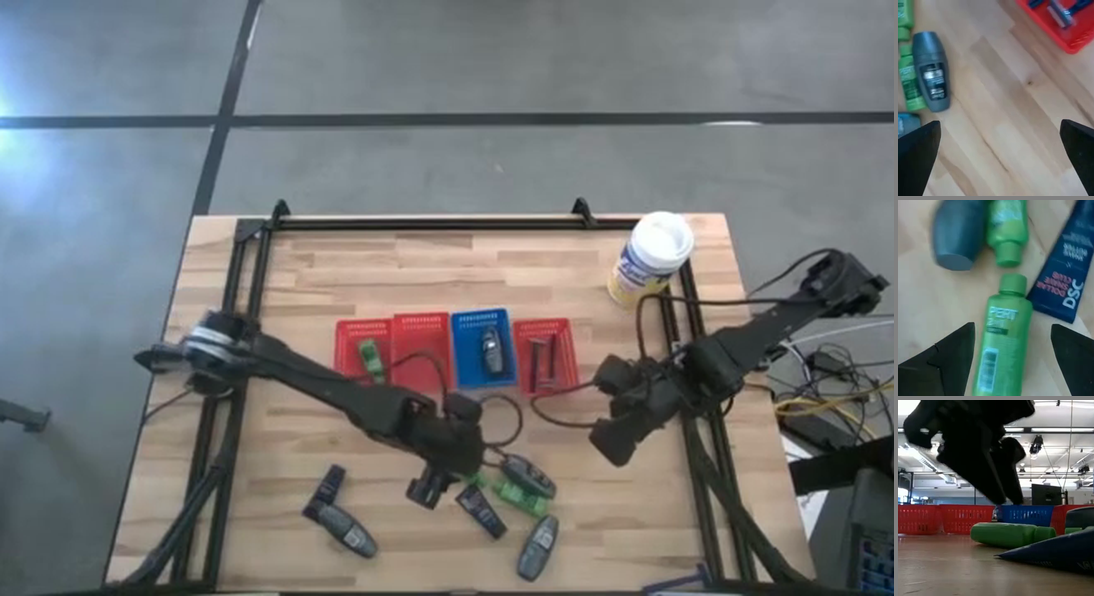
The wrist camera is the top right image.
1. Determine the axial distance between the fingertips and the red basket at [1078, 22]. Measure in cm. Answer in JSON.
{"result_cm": 14}
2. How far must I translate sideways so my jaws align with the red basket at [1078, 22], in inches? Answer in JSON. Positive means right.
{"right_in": 4}
